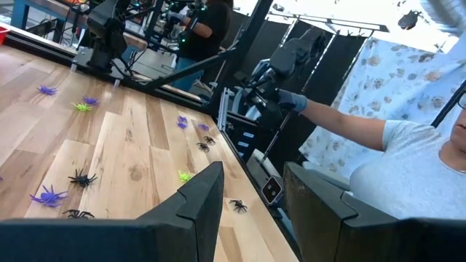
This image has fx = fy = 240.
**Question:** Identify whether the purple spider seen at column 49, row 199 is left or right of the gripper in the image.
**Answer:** left

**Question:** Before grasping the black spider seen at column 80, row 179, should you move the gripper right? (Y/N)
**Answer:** N

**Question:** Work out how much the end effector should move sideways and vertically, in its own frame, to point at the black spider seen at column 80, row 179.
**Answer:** left by 21.8 centimetres, down by 11.0 centimetres

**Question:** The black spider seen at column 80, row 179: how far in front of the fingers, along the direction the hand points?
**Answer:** 17.7 centimetres

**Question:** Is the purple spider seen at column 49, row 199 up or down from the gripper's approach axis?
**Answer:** down

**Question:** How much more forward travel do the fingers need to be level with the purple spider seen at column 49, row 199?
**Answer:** 12.9 centimetres

